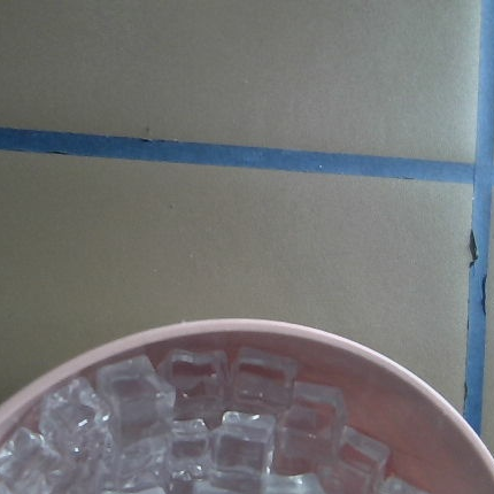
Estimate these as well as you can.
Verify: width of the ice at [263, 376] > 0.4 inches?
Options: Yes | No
Yes
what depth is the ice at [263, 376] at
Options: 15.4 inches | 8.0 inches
8.0 inches
